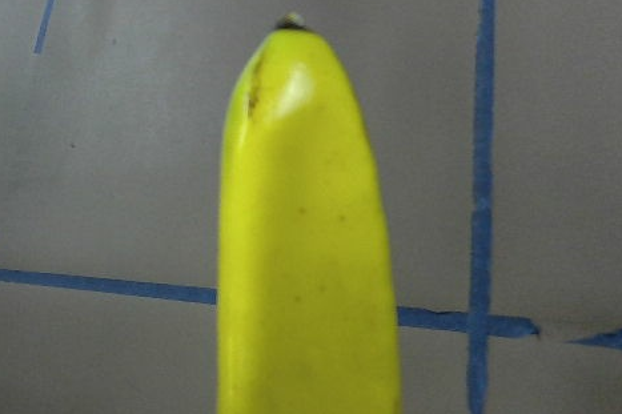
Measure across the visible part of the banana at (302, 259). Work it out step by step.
True size ≈ 3.1 cm
Edge pixels: (219, 259), (389, 259)
Apparent size = 389 - 219 = 170 px
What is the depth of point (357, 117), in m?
0.116
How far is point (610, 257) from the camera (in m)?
0.284
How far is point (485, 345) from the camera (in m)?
0.300
